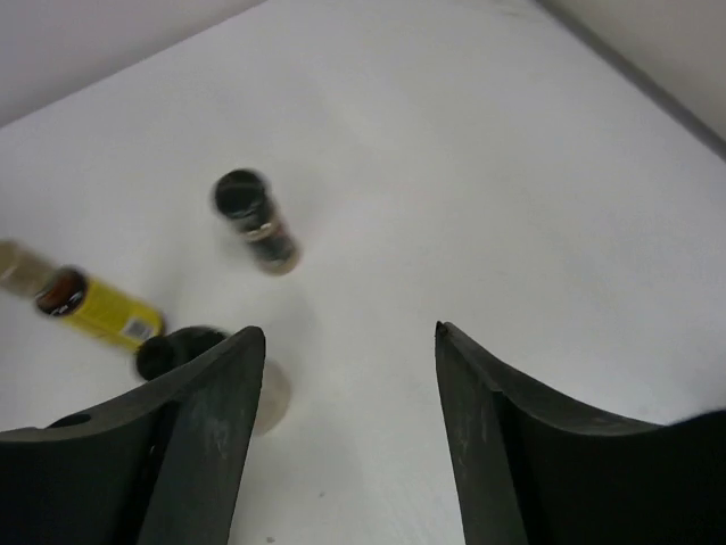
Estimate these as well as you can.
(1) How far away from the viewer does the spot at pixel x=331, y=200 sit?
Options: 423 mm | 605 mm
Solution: 423 mm
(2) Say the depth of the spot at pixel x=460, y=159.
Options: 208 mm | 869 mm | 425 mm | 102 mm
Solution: 425 mm
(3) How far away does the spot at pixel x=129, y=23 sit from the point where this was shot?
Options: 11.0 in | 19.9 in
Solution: 19.9 in
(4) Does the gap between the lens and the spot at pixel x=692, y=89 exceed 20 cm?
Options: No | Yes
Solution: Yes
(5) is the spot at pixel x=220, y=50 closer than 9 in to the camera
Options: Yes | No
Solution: No
